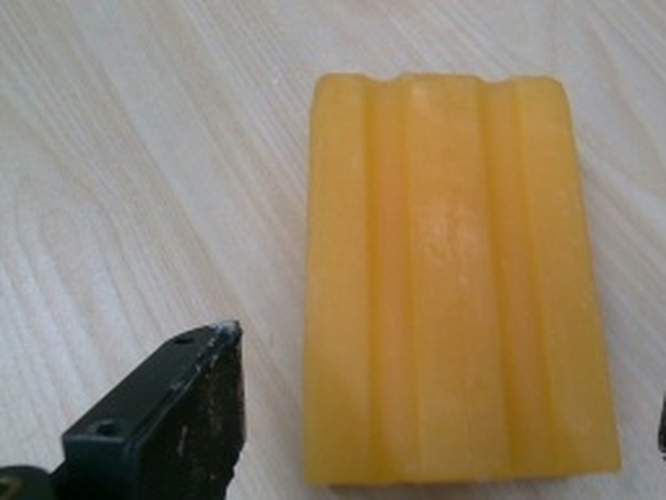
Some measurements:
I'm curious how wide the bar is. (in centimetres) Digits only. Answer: 7.1
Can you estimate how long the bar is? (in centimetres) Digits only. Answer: 10.6
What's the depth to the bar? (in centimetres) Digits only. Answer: 13.9
